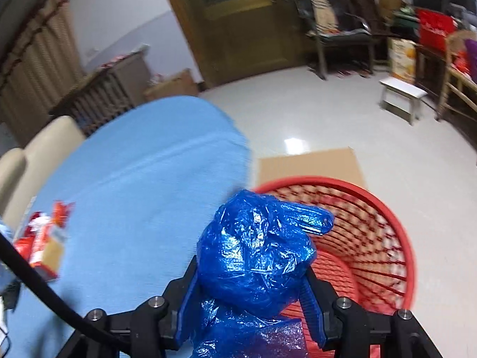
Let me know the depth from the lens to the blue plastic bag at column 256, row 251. roughly 92 mm
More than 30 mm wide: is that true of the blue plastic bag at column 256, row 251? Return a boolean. true
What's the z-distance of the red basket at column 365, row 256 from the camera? roughly 258 mm
